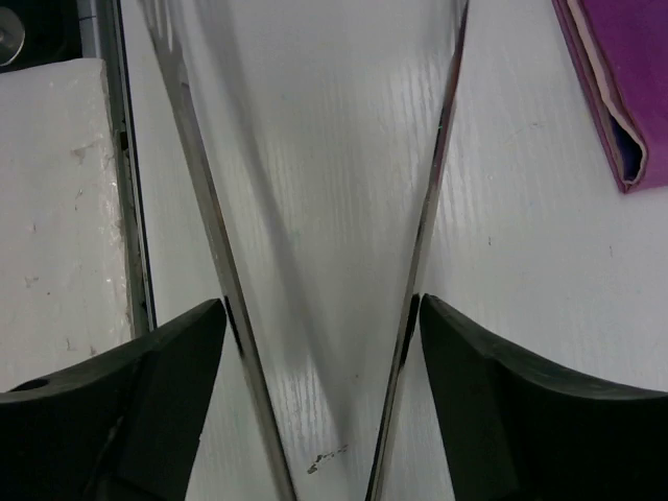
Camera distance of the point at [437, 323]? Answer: About 5.0 in.
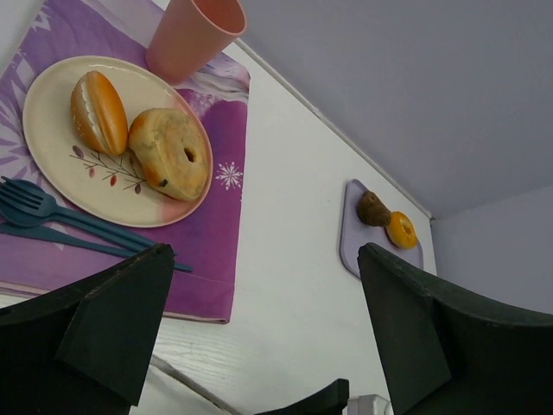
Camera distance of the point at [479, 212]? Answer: About 37.5 in.
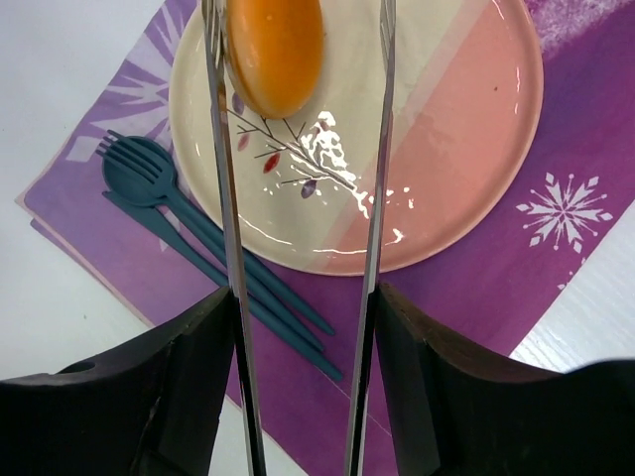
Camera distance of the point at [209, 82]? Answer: About 9.2 in.
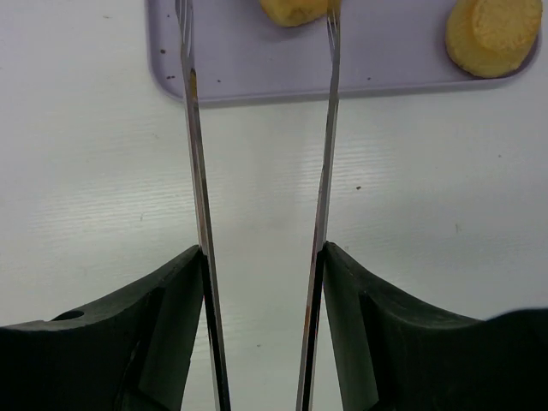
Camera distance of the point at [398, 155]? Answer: About 10.6 in.
